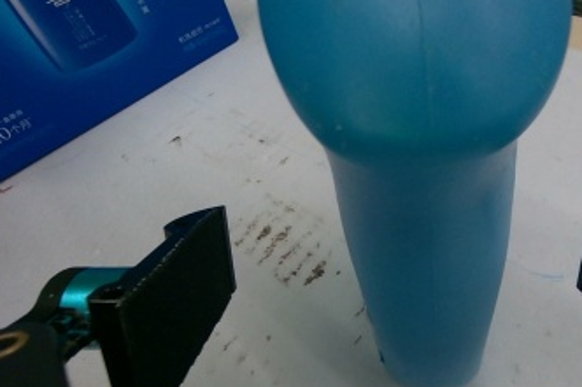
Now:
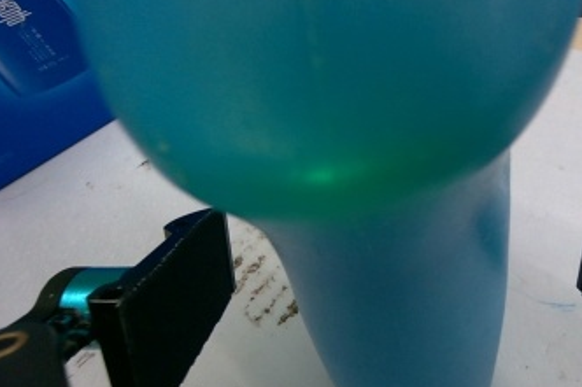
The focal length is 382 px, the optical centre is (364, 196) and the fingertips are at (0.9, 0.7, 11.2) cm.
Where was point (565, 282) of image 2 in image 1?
[555, 258]
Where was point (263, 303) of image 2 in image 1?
[291, 267]
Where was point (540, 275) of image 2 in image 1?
[534, 251]
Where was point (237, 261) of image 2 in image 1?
[266, 230]
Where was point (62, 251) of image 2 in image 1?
[104, 216]
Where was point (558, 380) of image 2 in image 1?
[544, 337]
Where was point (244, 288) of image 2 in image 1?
[273, 253]
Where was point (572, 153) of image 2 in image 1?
[569, 146]
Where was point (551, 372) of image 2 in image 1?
[538, 330]
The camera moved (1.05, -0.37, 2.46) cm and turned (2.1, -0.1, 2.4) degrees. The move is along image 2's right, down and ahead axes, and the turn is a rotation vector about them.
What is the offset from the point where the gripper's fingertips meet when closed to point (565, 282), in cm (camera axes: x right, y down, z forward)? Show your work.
Same point in image 1: (555, 258)
Lens distortion: small
Corrected for the turn = (555, 258) rotated by (-2.1, 0.1, -2.4) degrees = (560, 264)
Parallax in y = 264 - 282 = -18 px
Pixels from centre = 264 - 196 = 68 px
Depth = (focal length * move down - pixels from centre * move ahead) / parallax = (382 * (-0.37) - 68 * 2.46) / (-18) = (-141.34 - 167.28) / (-18) = -308.62 / (-18) = 17.1 cm
Right of the camera = (x - centre x) * depth / focal length = (565 - 364) * 17.1 / 382 = 9.0 cm
Down from the camera = (y - centre y) * depth / focal length = (282 - 196) * 17.1 / 382 = 3.8 cm
Offset = (right, down, depth) - fingertips = (9.0, 3.8, 17.1) - (0.9, 0.7, 11.2) = (8.1, 3.1, 5.9) cm
Is that point where the fingertips would close? no
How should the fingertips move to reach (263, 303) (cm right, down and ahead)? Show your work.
Same point in image 1: (291, 267)
Lens distortion: small
Corrected for the turn = (291, 267) rotated by (-2.1, 0.1, -2.4) degrees = (294, 285)
Parallax in x = 294 - 263 = 31 px
Pixels from centre = 294 - 364 = -70 px
Depth = (focal length * move right - pixels from centre * move ahead) / parallax = (382 * 1.05 - (-70) * 2.46) / 31 = (401.1 - (-172.2)) / 31 = 573.3 / 31 = 18.5 cm
Right of the camera = (x - centre x) * depth / focal length = (263 - 364) * 18.5 / 382 = -4.9 cm
Down from the camera = (y - centre y) * depth / focal length = (303 - 196) * 18.5 / 382 = 5.2 cm
Offset = (right, down, depth) - fingertips = (-4.9, 5.2, 18.5) - (0.9, 0.7, 11.2) = (-5.8, 4.5, 7.3) cm
Is that point where the fingertips would close? no
